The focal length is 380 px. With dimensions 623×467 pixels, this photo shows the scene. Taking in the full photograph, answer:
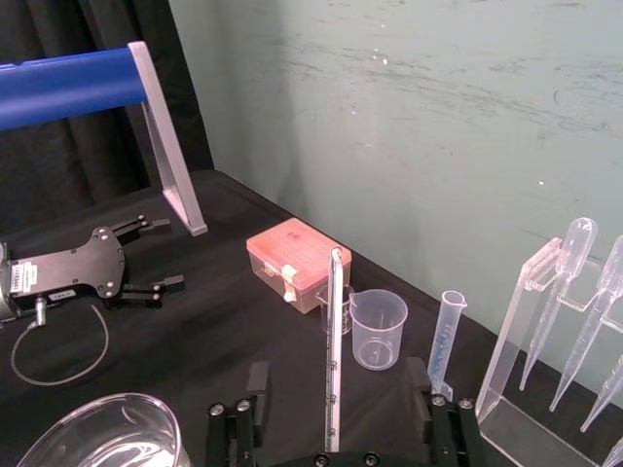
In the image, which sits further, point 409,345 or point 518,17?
point 518,17

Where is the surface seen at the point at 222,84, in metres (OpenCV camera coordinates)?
(-0.298, -0.500, 1.225)

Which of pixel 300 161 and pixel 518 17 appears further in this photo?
pixel 300 161

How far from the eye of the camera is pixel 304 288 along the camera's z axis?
440 millimetres

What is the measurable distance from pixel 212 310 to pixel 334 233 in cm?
64.9

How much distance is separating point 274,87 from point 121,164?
46.0 centimetres

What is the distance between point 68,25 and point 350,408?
100.8 centimetres

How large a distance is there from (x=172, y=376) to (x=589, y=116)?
1.968 ft

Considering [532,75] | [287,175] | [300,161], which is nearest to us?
[532,75]

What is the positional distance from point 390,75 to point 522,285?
577mm

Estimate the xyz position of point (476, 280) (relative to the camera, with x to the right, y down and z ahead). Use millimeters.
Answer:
(320, 81, 759)

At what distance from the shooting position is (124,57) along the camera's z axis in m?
0.51

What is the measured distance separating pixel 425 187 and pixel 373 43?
0.29m

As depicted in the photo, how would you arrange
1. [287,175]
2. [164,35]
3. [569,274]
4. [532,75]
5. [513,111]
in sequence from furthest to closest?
[287,175] → [164,35] → [513,111] → [532,75] → [569,274]

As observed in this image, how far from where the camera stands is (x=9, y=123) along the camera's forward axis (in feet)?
1.51

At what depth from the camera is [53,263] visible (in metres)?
0.37

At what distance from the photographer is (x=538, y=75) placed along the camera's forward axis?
519 mm

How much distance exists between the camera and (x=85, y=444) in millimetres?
252

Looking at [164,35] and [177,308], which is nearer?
[177,308]

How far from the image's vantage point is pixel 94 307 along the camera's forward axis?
0.49m

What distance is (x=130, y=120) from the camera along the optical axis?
2.857ft

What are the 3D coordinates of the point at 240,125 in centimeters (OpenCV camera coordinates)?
(-24.2, -37.3, 124.4)

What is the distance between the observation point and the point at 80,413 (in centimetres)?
24.5
